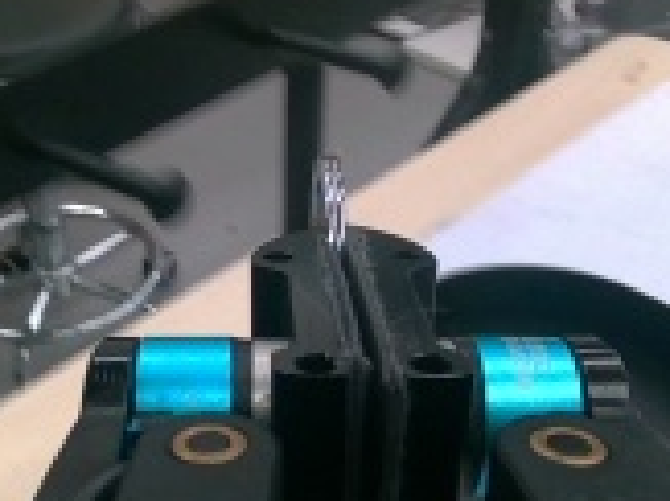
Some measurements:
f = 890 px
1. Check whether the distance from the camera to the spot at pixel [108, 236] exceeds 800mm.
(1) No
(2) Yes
(2) Yes
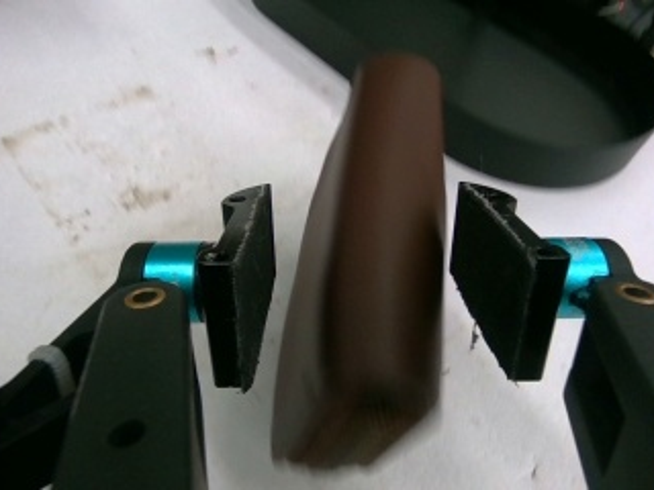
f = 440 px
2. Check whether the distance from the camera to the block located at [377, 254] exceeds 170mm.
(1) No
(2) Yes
(1) No
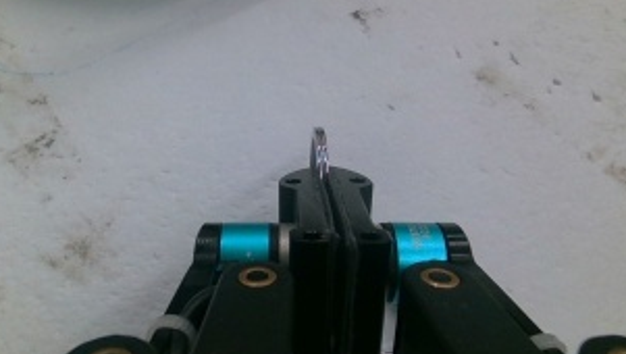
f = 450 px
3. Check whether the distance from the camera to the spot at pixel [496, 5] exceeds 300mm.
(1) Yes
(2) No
(2) No
